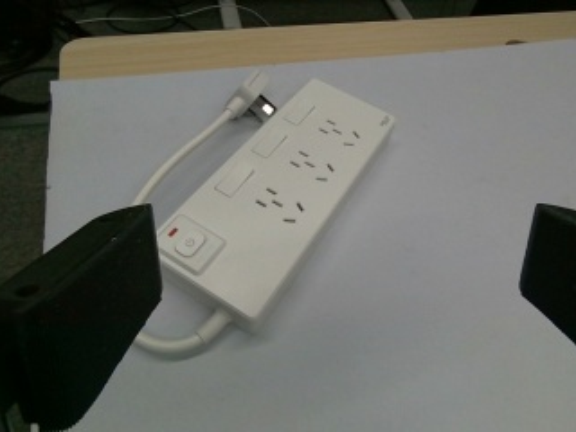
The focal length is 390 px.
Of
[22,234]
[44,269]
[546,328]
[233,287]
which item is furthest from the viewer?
[22,234]

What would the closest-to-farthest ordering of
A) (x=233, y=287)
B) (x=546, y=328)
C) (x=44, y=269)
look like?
(x=44, y=269) < (x=233, y=287) < (x=546, y=328)

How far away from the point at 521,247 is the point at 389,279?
0.116 m

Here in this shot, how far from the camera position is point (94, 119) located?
33.4 centimetres

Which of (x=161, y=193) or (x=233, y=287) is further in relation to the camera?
(x=161, y=193)

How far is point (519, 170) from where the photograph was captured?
33.9cm

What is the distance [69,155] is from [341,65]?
26.3 cm

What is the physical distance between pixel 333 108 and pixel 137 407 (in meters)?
0.254

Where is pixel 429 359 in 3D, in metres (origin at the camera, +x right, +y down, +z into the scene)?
(0.090, 0.091, 0.241)

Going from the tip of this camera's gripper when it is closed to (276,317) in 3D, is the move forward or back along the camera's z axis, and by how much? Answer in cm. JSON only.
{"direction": "forward", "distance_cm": 13.9}

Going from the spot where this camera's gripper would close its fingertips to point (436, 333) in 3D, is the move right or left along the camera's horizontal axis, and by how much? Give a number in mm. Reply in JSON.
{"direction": "right", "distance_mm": 80}

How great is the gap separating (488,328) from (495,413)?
2.08 inches

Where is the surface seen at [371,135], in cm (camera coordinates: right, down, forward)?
(6.8, -6.5, 31.3)

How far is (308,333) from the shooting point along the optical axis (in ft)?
0.807

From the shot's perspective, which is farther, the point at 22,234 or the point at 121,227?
the point at 22,234

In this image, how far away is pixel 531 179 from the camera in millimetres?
335

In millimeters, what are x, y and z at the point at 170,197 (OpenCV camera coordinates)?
(-87, -14, 297)

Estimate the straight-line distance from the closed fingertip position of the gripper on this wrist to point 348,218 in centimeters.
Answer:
18.8

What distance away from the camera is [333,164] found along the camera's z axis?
0.293 meters

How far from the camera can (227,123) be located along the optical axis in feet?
1.122

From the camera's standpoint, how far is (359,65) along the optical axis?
403 mm

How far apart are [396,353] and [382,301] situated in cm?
3.5

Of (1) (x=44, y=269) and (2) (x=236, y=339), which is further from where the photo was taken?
(2) (x=236, y=339)

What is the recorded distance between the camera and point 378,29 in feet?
1.551

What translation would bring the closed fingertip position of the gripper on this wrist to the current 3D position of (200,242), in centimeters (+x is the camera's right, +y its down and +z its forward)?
(-7.1, 1.4, 13.7)

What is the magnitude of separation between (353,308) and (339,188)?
0.086m

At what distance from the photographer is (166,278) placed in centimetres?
25.4
